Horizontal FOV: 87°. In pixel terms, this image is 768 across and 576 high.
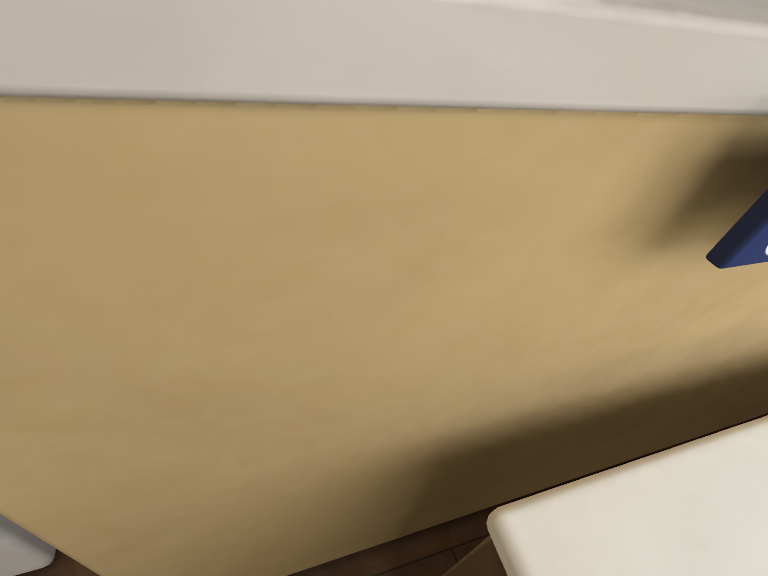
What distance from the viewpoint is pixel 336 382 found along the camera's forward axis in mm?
421

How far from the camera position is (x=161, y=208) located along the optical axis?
0.229m

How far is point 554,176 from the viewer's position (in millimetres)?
307

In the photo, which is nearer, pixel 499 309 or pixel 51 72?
pixel 51 72

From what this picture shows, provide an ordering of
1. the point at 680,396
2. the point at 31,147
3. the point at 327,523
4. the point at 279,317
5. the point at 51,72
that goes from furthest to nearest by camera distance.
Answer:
the point at 680,396
the point at 327,523
the point at 279,317
the point at 31,147
the point at 51,72

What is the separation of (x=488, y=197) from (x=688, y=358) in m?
0.679

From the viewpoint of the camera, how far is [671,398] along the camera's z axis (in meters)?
0.919

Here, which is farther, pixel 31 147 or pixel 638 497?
pixel 638 497

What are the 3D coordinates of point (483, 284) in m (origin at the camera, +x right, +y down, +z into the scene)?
(0.092, -0.003, 0.378)

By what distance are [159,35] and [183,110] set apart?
0.034m

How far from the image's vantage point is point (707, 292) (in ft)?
1.815

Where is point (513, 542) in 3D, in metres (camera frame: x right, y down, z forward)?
(0.143, 0.281, 0.449)

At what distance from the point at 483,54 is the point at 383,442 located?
0.499m

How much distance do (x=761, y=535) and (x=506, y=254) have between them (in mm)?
501

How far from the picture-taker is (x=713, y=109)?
0.991ft

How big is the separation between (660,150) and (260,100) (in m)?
0.306

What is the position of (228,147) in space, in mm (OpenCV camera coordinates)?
(-83, -75, 216)

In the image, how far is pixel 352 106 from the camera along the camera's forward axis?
8.76 inches

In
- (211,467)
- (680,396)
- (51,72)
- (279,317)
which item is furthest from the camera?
(680,396)

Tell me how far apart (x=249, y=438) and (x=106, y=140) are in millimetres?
346

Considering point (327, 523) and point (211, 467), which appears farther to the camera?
point (327, 523)

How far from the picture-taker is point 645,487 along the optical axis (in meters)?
0.515

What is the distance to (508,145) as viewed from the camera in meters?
0.273
